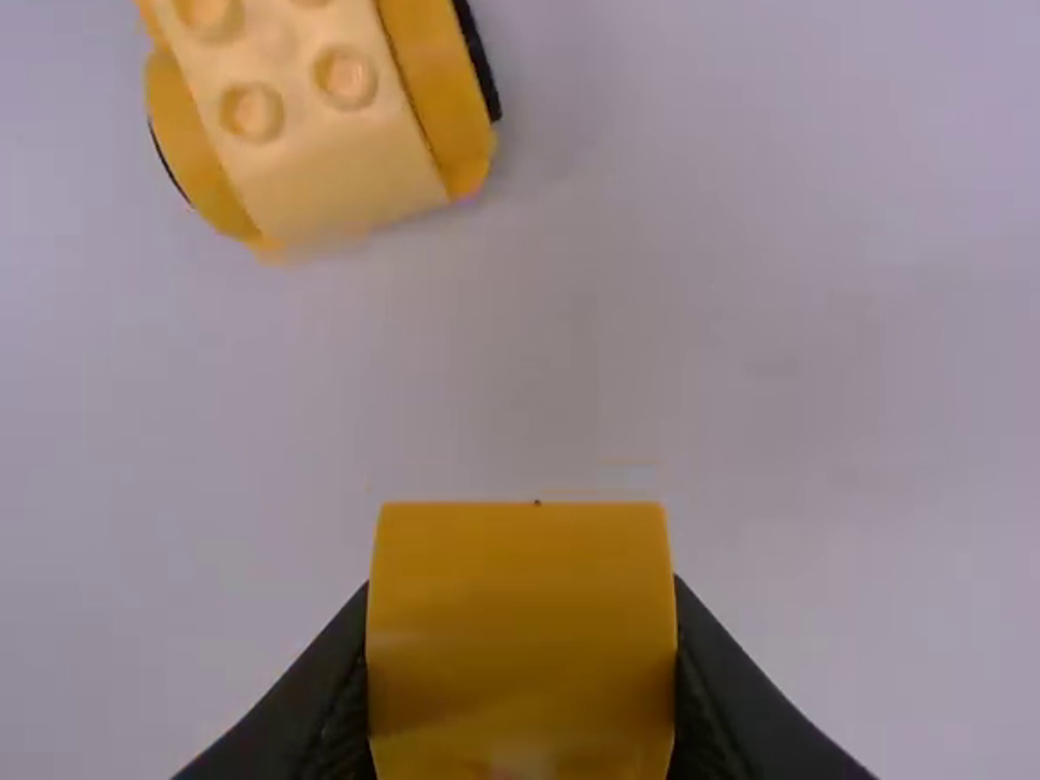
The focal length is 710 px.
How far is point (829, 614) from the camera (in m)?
0.192
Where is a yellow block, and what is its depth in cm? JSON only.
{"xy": [522, 619], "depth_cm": 7.6}
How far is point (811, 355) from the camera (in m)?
0.168
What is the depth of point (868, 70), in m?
0.148
